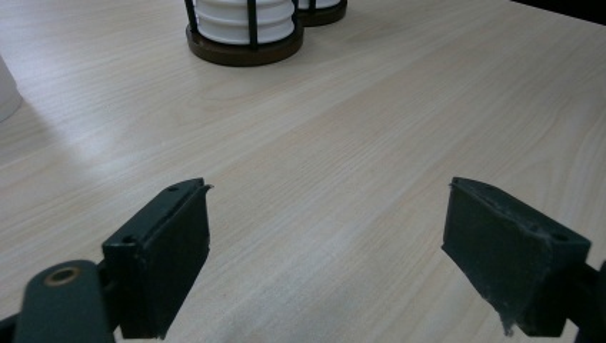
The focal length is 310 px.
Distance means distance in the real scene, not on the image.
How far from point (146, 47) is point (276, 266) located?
0.244m

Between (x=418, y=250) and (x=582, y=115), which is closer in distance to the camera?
(x=418, y=250)

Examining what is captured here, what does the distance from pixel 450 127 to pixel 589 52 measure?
22.4 centimetres

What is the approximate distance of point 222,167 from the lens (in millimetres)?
179

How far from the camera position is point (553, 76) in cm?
27.3

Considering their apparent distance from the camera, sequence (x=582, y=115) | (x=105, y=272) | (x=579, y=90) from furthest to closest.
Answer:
(x=579, y=90) → (x=582, y=115) → (x=105, y=272)

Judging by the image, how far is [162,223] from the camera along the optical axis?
0.232 feet

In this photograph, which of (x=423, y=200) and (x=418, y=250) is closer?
(x=418, y=250)

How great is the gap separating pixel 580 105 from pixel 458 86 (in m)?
0.094

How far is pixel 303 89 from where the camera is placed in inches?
9.46

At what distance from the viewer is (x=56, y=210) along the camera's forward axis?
154 mm

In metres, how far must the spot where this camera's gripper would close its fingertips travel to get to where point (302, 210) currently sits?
0.050

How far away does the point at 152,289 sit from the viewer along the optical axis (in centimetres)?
6.5

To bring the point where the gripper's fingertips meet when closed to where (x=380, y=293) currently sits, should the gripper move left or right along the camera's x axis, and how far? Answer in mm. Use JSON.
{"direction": "right", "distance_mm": 24}

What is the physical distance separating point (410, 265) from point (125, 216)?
140 mm

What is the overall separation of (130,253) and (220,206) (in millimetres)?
100

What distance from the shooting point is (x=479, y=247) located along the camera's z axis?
0.264 feet

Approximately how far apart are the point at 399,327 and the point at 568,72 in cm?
29.8

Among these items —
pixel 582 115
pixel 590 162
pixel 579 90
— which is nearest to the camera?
pixel 590 162

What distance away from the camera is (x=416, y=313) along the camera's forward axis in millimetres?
127

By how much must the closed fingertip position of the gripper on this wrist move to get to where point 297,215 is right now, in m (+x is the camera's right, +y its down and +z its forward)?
(-0.012, 0.015, 0.046)

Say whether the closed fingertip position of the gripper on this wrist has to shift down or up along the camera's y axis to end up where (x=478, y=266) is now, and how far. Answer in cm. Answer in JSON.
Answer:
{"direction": "down", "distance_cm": 1.8}

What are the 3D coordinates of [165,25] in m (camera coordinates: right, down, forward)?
(-0.141, -0.151, 0.316)

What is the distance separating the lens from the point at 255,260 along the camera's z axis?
0.141 metres

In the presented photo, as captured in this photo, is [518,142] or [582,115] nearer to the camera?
[518,142]

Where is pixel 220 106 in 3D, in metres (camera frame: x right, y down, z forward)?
(-0.059, -0.047, 0.221)

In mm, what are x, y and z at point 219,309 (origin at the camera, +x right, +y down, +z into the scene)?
(-34, 56, 125)
